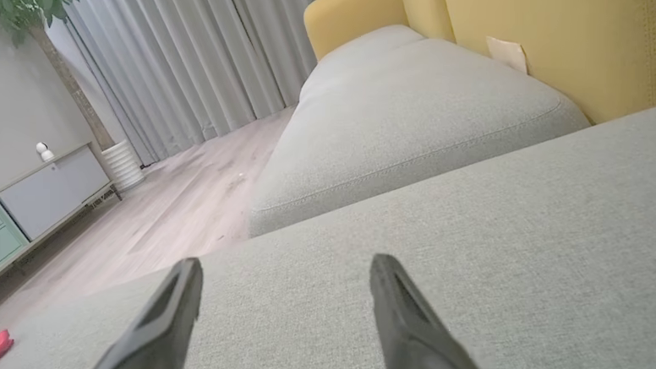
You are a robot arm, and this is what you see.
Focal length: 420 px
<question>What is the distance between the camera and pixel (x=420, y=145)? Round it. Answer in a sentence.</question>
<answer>The estimated depth of pixel (x=420, y=145) from the camera is 26 in.</answer>
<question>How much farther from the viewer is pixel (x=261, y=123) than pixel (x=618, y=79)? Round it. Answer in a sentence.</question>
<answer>The depth offset of pixel (x=261, y=123) relative to pixel (x=618, y=79) is 120 in.</answer>
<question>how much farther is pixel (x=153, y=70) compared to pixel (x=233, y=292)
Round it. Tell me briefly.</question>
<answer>Depth-wise, pixel (x=153, y=70) exceeds pixel (x=233, y=292) by 138 in.</answer>
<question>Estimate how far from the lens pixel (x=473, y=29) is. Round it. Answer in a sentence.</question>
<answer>From the viewpoint of this photo, pixel (x=473, y=29) is 50 in away.</answer>
